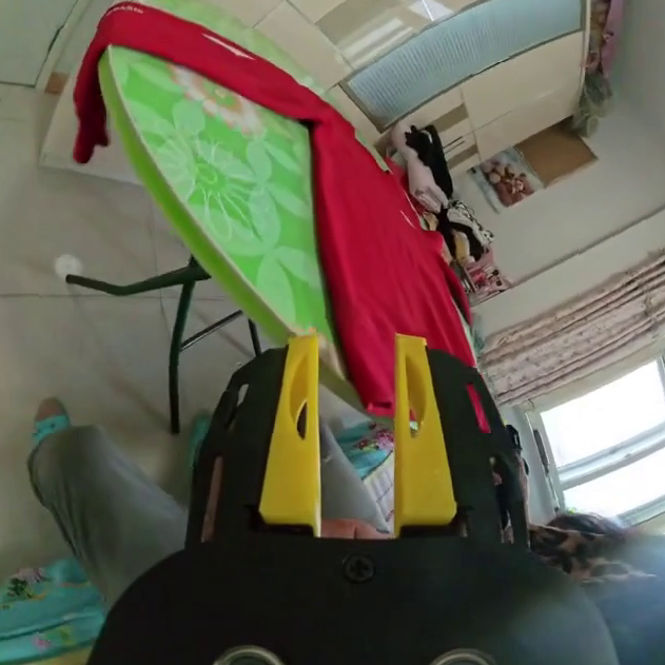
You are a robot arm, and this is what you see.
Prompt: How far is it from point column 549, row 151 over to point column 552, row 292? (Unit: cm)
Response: 135.1

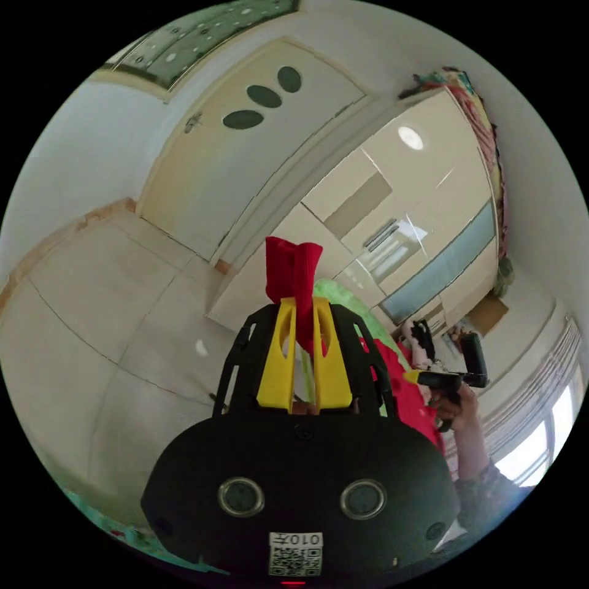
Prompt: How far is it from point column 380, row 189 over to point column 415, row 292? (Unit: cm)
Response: 96.2

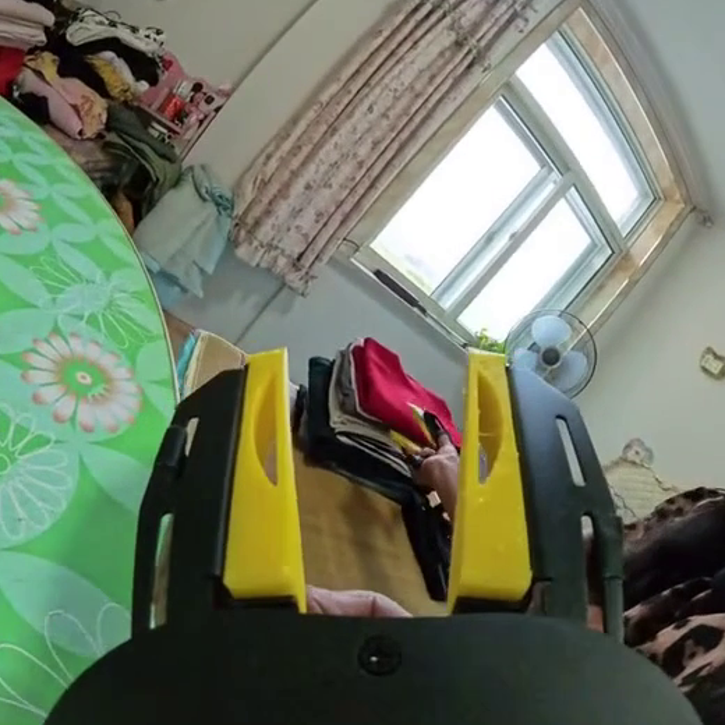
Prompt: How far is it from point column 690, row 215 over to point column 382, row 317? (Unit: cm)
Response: 282.7

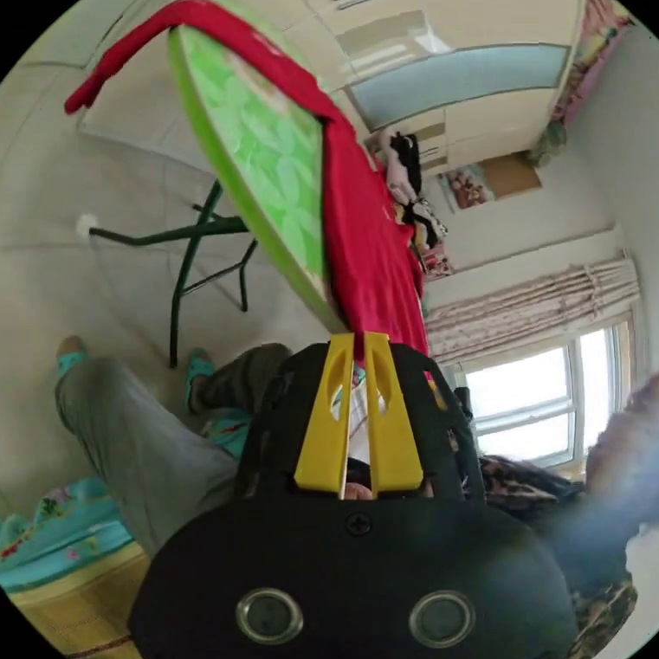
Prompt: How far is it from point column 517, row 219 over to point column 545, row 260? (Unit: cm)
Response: 54.5

